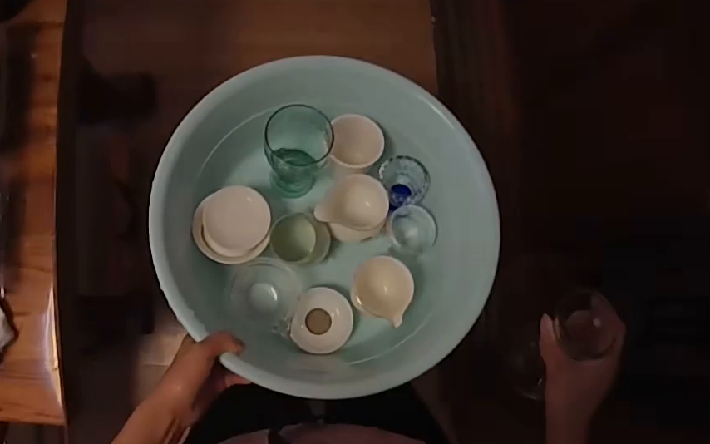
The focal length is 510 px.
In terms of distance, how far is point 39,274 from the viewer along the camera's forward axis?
1.806 feet

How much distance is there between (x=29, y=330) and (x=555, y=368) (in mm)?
614

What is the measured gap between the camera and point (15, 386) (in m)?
0.524

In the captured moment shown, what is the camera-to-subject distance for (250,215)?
0.604 metres

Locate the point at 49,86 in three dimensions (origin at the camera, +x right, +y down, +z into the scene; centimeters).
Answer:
(-39.4, -19.4, 57.9)

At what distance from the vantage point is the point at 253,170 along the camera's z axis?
0.681 metres

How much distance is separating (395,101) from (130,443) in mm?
481

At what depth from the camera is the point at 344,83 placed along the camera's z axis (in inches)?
24.27

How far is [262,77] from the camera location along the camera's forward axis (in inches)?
23.28

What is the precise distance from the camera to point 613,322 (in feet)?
1.564

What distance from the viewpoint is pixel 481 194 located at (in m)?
0.595

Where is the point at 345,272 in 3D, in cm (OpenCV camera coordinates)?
(-1.1, 6.4, 65.4)

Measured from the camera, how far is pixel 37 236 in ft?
1.816

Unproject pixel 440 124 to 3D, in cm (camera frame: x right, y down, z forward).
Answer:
(10.6, -11.9, 61.1)
